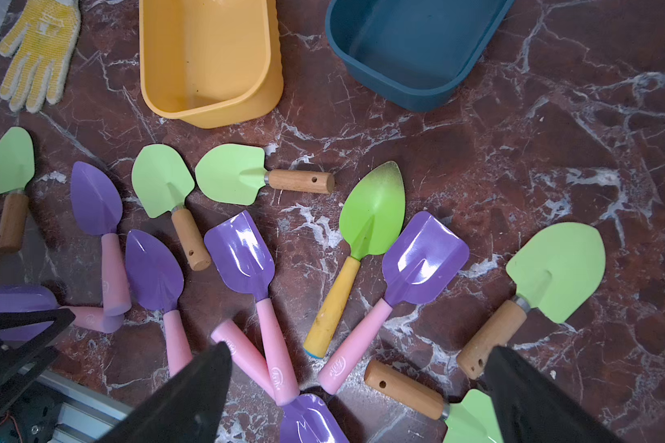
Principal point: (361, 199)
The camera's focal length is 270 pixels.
Operator: Determine the vector, in m, from the camera's origin to the yellow handle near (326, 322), with components along x forward, y left, z up.
Robot: 0.285, 0.032, -0.117
